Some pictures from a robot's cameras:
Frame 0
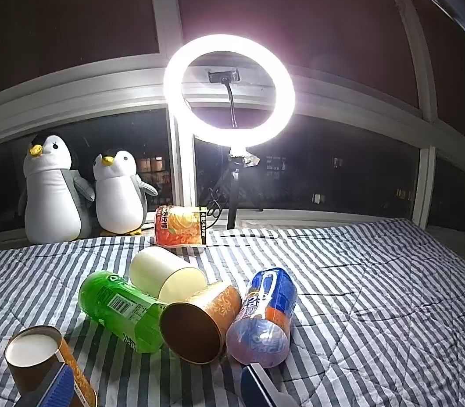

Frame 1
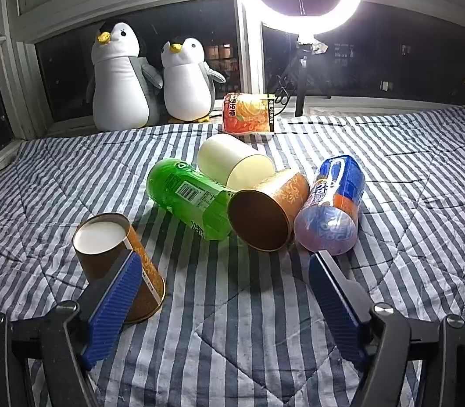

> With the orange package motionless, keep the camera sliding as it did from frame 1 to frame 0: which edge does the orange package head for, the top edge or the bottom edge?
the bottom edge
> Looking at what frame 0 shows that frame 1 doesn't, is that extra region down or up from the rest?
up
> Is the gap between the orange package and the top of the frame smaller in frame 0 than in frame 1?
no
